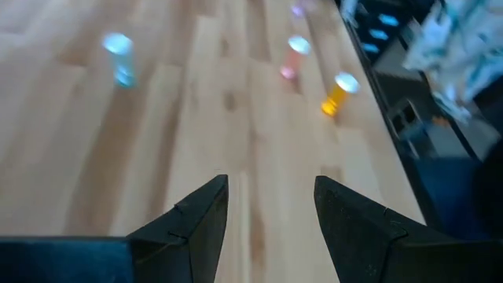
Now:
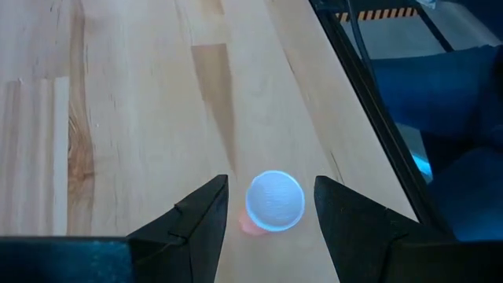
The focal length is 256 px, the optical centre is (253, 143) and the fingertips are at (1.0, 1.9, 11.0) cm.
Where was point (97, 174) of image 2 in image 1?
[266, 247]
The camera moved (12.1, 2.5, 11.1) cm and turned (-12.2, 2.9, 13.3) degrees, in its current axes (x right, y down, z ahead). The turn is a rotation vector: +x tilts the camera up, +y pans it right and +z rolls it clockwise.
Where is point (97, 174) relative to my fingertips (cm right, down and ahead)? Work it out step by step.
Match in image 1: (266, 247)
Lens distortion: small
With the camera's turn undone = (266, 247) rotated by (12.2, -2.9, -13.3) degrees = (269, 184)
Disparity in x = 269 − 97 = 172 px
Pixels from centre = 269 − 253 = 16 px
Depth = (focal length × move right − pixels from centre × move ahead) / disparity = (256 × 12.1 − 16 × 11.1) / 172 = (3097.6 − 177.6) / 172 = 2920 / 172 = 17.0 cm
Right of the camera = (x − centre x) × depth / focal length = (97 − 253) × 17.0 / 256 = -10.4 cm
Down from the camera = (y − centre y) × depth / focal length = (174 − 143) × 17.0 / 256 = 2.1 cm
Offset = (right, down, depth) − fingertips = (-10.4, 2.1, 17.0) − (1.0, 1.9, 11.0) = (-11.4, 0.2, 6.0) cm
Between the fingers? no
